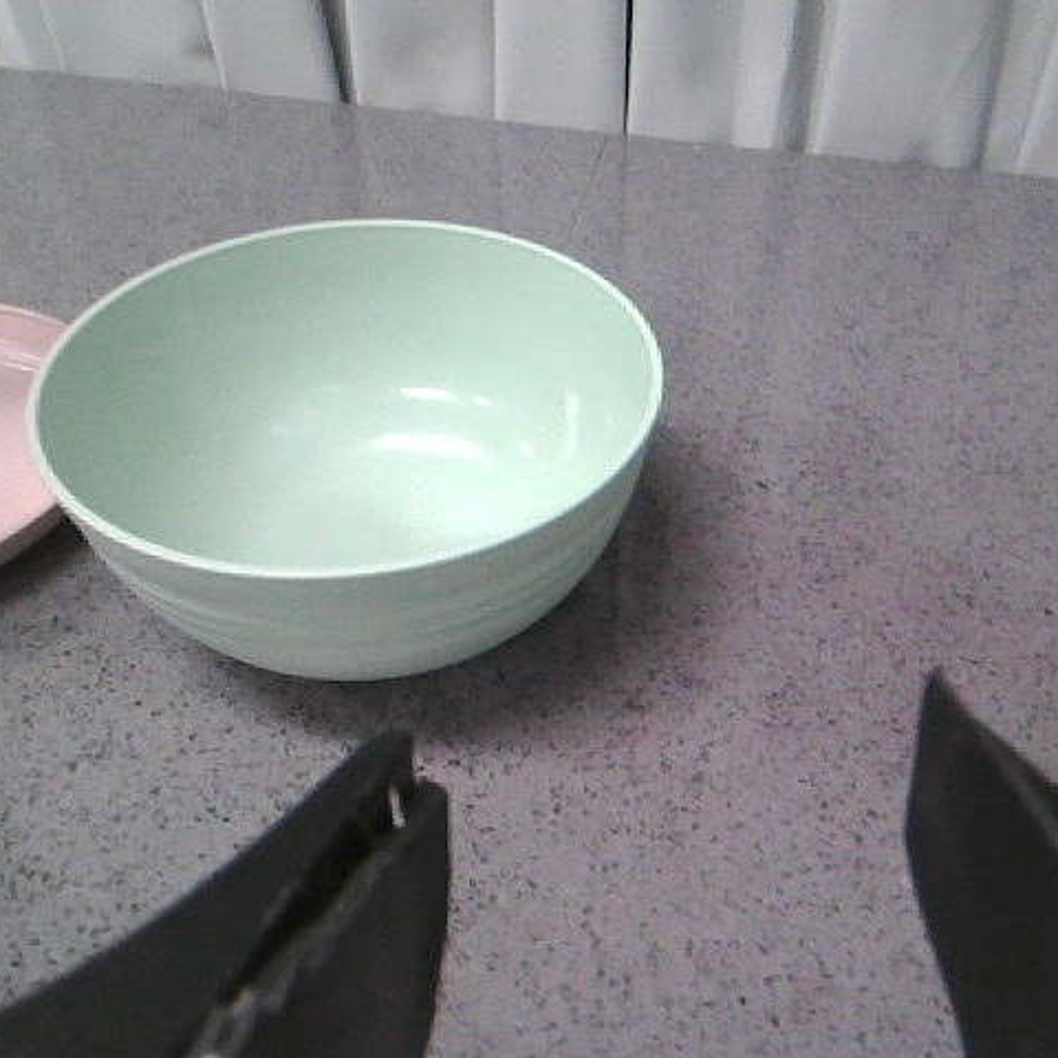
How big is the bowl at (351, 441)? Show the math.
Actual size ≈ 17.5 cm
Opposite edges: (31, 449), (644, 449)
Apparent size = 644 − 31 = 613 px
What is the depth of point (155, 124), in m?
0.712
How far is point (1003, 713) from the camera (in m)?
0.385
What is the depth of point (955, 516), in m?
0.463
